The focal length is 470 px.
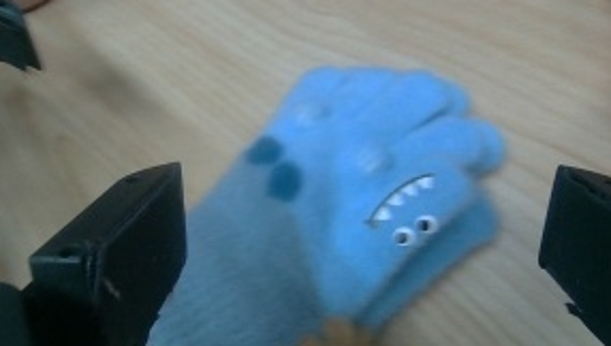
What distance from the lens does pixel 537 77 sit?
182 mm

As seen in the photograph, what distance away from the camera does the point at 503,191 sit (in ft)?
0.527

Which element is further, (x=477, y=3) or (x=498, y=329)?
(x=477, y=3)

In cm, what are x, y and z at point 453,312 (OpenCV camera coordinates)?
(4.6, 4.4, 14.4)

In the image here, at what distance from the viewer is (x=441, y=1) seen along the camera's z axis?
0.215 meters

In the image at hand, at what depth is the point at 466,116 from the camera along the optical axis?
17.6 cm

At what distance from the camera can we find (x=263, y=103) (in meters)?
0.203

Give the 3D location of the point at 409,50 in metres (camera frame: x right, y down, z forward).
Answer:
(0.046, -0.054, 0.202)

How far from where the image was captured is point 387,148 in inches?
6.42

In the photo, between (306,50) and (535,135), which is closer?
(535,135)

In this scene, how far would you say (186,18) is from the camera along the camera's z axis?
24.3 centimetres

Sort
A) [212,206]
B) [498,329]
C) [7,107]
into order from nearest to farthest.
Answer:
[498,329]
[212,206]
[7,107]

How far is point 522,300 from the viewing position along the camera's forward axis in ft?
0.463

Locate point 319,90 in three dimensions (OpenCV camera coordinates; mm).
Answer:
(6, -33, 184)

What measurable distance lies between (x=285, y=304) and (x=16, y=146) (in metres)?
0.158

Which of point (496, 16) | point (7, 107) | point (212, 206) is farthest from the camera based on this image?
point (7, 107)

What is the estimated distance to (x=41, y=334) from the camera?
0.065 meters

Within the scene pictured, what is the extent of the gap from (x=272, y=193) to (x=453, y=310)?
0.071 metres

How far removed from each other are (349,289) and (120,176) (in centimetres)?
11.2

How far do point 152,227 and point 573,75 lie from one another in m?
0.172

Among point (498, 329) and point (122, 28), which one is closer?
point (498, 329)

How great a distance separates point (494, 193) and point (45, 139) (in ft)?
0.641

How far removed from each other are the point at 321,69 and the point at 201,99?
0.056 m
